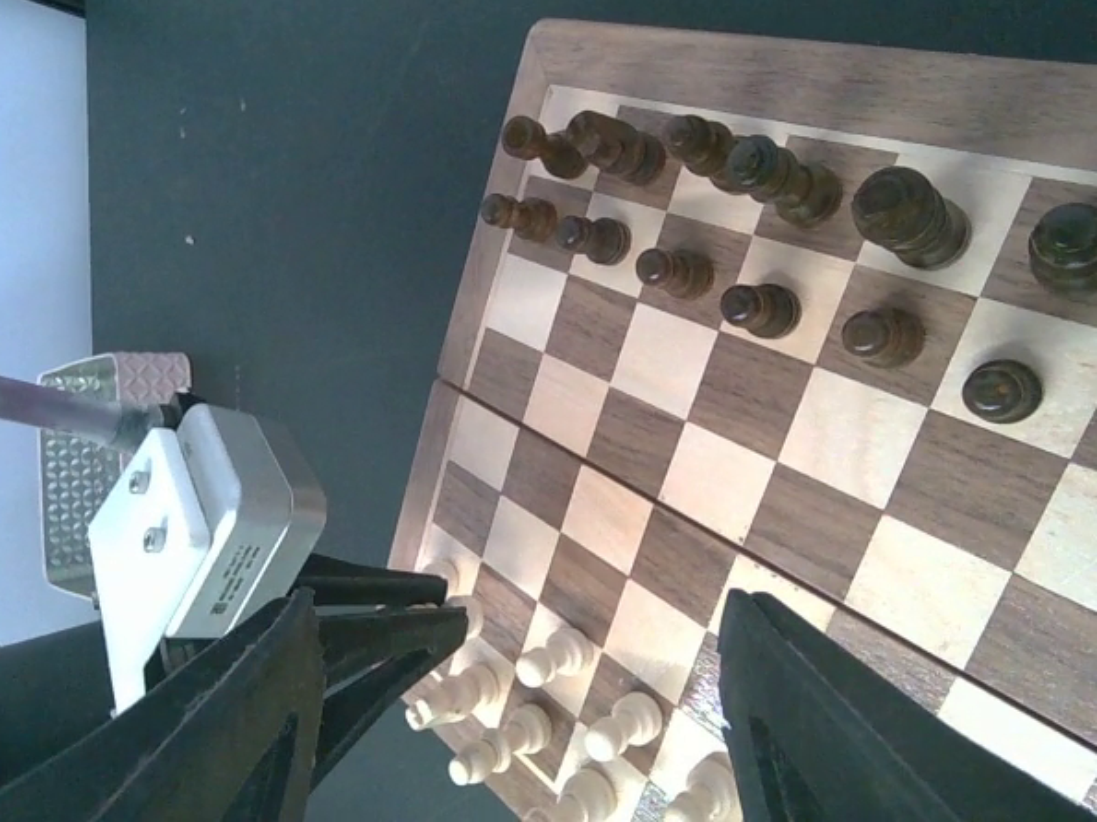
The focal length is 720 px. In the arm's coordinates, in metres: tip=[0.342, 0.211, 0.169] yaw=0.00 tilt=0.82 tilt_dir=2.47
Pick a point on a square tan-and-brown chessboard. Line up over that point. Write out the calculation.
Square tan-and-brown chessboard: pixel (631, 461)
Going straight down, the gripper lands at: (835, 509)
Gap right in the picture ≈ -0.065 m
Gap up in the picture ≈ 0.010 m
Picture right, in the arm's axes = (cos(yaw), sin(yaw)) = (cos(0.00), sin(0.00)) = (1.000, 0.000)
Picture up, in the arm's axes = (-sin(yaw), cos(yaw)) = (0.000, 1.000)
Move = gap right · picture right + gap up · picture up = -0.065 · (1.000, 0.000) + 0.010 · (0.000, 1.000) = (-0.065, 0.010) m
Goal = tip + move = (0.342, 0.211) + (-0.065, 0.010) = (0.277, 0.221) m
Length of the move = √((-0.065)² + 0.010²) = 0.066 m
Lined up before moving (within 0.02 m)? 0.066 ≥ 0.02, so no
